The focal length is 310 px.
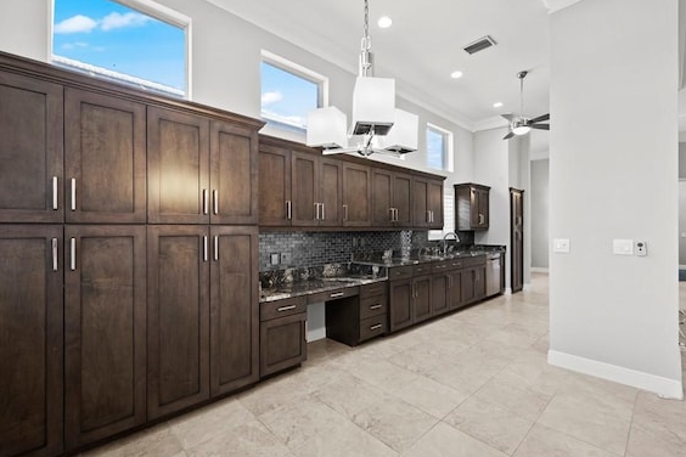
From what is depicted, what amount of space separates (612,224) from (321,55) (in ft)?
12.1

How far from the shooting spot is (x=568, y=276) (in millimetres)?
3003

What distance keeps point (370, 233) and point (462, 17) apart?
2898 millimetres

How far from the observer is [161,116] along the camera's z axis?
2.25 metres

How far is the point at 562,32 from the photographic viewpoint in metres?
3.09

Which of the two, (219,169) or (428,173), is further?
(428,173)

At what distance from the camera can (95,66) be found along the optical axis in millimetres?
2616

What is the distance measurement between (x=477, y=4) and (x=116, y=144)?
3.66 m

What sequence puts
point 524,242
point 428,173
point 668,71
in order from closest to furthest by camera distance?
point 668,71, point 428,173, point 524,242

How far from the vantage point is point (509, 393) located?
101 inches

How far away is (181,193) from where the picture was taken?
2.33 meters

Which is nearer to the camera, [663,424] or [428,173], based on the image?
[663,424]

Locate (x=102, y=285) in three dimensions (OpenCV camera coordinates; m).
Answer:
(-1.52, 0.36, 2.02)

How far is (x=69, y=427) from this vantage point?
73.9 inches

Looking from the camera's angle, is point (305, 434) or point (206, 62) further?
point (206, 62)

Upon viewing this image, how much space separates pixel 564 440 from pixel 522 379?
33.7 inches

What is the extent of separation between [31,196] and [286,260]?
2.23 meters

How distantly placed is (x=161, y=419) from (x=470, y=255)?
4904mm

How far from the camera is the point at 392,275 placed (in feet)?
13.2

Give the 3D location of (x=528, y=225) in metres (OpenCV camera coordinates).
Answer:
(4.35, -0.06, 7.17)

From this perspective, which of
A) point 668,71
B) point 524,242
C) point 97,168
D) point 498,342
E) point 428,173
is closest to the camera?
point 97,168

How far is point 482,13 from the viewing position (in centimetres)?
349

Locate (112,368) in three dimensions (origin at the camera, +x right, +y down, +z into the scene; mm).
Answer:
(-1478, 906, 2035)
